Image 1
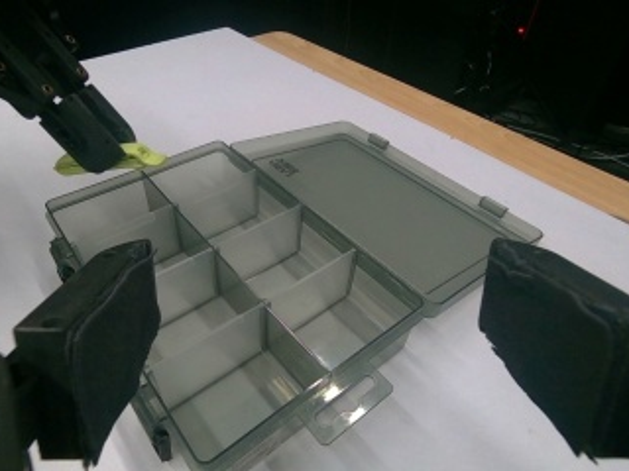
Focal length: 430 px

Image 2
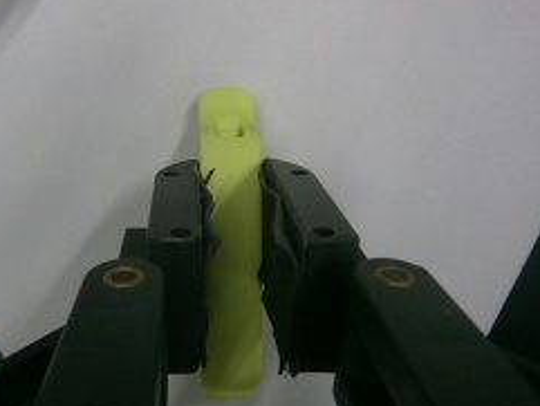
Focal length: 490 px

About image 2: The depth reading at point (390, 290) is 6.8 cm.
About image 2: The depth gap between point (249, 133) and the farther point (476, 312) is 2.6 cm.
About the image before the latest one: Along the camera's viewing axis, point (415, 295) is 21.6 cm out.
